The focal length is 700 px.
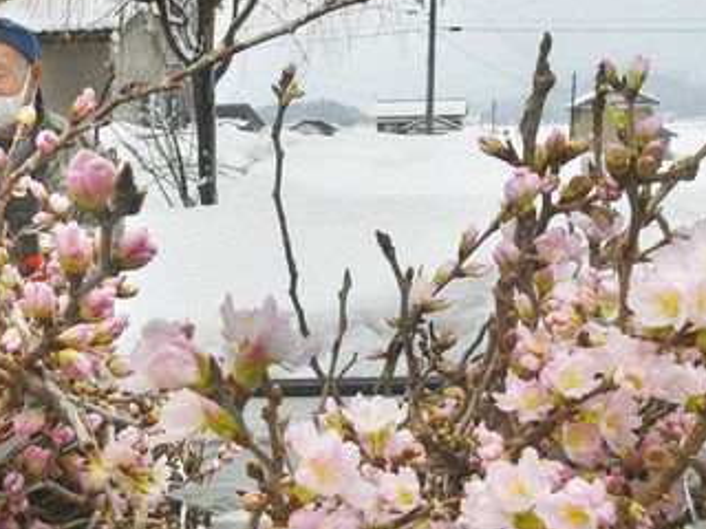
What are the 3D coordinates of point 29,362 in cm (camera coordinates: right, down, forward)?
(-27, 8, 56)

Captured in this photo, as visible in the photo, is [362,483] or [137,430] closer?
[362,483]

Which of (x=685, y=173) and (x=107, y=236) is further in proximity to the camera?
(x=685, y=173)

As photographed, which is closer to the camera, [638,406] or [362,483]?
[362,483]

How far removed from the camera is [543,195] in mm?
742

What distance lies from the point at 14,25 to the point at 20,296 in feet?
5.75

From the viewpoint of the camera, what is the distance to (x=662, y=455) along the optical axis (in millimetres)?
694

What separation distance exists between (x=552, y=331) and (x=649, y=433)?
5.1 inches

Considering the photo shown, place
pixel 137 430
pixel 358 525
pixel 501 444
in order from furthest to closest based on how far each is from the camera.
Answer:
pixel 137 430 → pixel 501 444 → pixel 358 525

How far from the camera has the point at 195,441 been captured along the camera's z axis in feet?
3.79

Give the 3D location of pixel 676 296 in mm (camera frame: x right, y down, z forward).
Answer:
(241, 24, 573)

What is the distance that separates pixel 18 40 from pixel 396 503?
92.2 inches

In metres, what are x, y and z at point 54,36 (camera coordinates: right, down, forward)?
(-3.35, -2.56, 7.39)

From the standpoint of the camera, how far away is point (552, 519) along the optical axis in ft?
1.62

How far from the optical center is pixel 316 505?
1.69 feet

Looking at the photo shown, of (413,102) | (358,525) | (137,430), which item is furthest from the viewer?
(413,102)

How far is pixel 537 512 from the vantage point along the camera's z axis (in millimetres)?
500

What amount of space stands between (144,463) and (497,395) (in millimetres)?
462

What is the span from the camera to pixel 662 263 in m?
0.59

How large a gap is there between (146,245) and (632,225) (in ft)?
1.43

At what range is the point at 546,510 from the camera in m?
0.50

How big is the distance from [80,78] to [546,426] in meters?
12.9

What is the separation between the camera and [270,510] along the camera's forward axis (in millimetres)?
502
